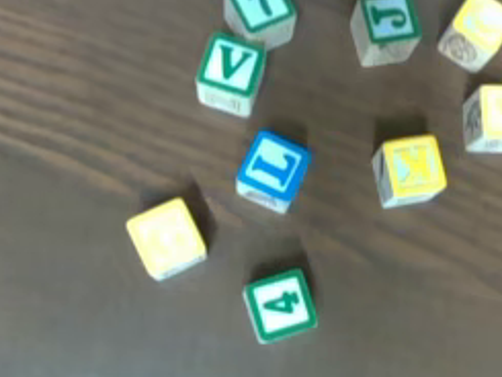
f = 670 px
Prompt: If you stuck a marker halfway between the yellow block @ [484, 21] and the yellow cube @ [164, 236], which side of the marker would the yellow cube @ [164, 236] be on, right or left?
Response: left

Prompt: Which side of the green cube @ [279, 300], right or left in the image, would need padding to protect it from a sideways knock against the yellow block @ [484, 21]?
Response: right

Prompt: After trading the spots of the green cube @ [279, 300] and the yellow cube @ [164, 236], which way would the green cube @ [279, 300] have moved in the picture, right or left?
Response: left

